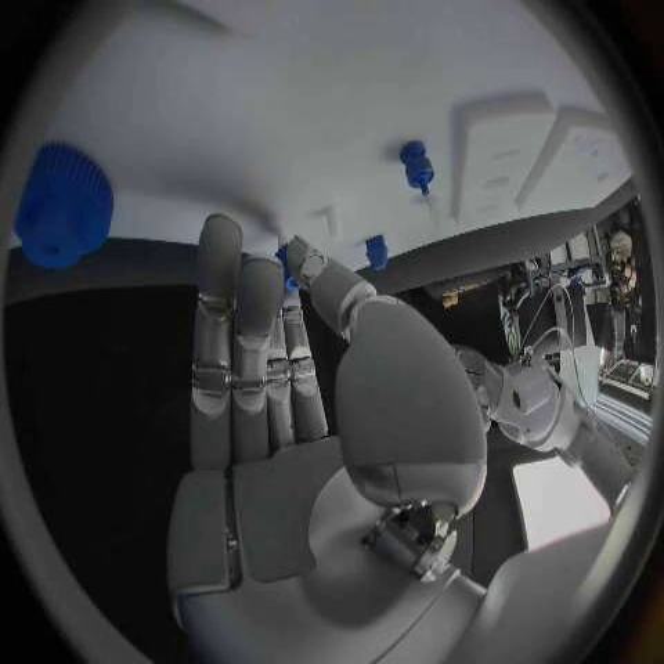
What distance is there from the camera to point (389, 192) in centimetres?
10.5

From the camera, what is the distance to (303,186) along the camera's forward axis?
90 millimetres

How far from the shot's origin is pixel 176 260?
12.8 cm

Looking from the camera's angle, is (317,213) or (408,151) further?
(317,213)

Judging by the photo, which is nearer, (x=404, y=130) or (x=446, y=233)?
(x=404, y=130)

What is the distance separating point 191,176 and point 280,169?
0.04 meters

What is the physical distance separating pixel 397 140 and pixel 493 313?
3.04 m

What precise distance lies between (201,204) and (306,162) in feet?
0.19

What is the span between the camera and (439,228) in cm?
16.1

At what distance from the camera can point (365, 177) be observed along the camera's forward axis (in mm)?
90

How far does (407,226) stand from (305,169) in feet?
0.37

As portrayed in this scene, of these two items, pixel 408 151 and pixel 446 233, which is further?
pixel 446 233

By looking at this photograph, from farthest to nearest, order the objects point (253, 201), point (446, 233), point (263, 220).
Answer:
point (446, 233) > point (263, 220) > point (253, 201)

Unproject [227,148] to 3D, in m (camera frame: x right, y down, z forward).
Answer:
(-0.040, -0.059, 0.055)

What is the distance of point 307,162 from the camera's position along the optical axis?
75 mm

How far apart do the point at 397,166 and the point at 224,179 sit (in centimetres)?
8.9

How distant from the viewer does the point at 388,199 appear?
112mm

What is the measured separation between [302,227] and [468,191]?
0.12 meters

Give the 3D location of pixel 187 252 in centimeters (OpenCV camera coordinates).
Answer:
(-11.5, -5.3, 12.4)

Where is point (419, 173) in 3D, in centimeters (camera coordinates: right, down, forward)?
(4.3, -5.9, 6.8)

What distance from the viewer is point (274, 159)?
0.225ft

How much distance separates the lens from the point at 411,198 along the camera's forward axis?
11.2 cm

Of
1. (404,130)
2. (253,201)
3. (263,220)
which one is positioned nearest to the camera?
(404,130)
